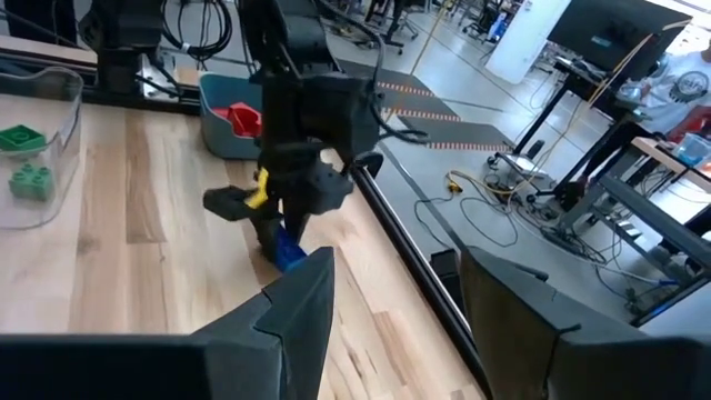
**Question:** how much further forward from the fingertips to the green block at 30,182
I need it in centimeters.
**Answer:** 24.1 cm.

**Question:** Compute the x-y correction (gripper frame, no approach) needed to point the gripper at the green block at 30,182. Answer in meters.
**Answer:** Left 0.338 m; down 0.050 m.

